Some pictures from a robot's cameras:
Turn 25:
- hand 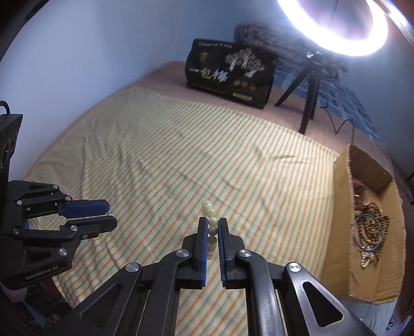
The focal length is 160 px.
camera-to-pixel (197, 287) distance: 6 cm
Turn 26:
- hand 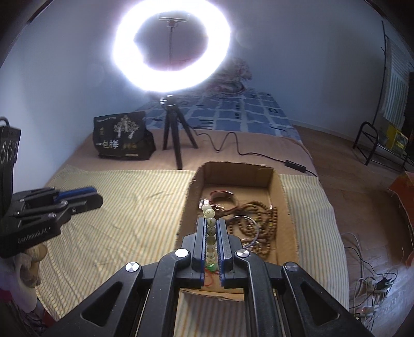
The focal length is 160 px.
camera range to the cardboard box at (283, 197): 28 cm
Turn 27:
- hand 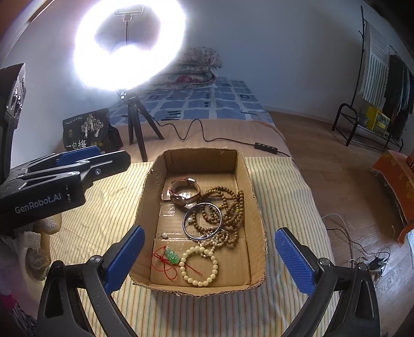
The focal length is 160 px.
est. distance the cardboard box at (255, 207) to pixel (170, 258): 15 cm
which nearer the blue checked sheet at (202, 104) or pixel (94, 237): Pixel (94, 237)
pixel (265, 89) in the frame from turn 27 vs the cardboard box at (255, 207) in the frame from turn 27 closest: The cardboard box at (255, 207) in the frame from turn 27
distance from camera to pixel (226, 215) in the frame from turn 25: 20 cm
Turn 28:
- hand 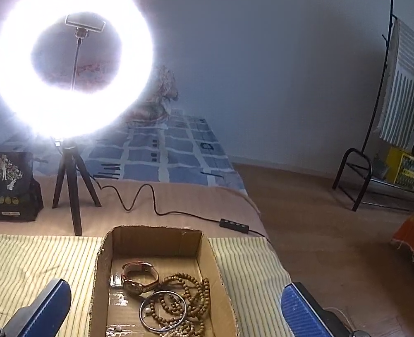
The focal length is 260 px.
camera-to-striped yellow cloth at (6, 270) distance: 31 cm
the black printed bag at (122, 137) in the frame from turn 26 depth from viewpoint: 45 cm
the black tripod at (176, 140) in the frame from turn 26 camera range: 42 cm
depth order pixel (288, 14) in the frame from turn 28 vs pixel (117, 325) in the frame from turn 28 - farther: Pixel (288, 14) in the frame from turn 28
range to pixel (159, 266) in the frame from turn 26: 7 cm
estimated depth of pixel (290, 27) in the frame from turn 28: 157 cm
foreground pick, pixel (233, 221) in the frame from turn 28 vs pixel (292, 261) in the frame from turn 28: Pixel (233, 221) in the frame from turn 28
